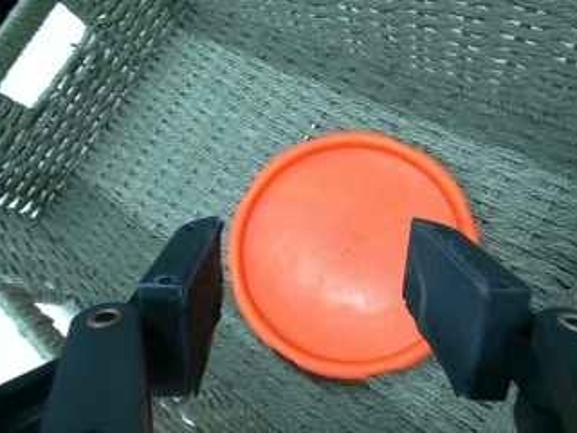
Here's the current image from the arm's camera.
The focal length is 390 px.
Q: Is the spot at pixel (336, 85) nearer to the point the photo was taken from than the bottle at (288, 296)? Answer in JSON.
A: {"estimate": null}
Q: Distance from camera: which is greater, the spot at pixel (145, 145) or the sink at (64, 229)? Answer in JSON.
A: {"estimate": null}
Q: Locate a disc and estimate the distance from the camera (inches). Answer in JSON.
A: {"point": [348, 251], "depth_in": 9.7}
